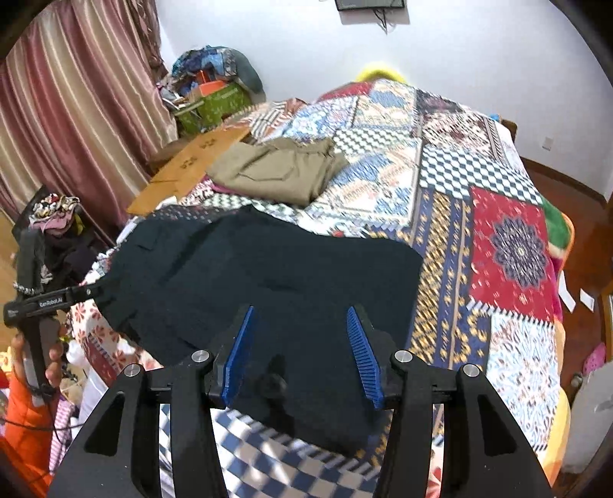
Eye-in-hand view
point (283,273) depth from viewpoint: 23.7 centimeters
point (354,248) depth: 23.6 centimeters
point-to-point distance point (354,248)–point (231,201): 32.4 centimeters
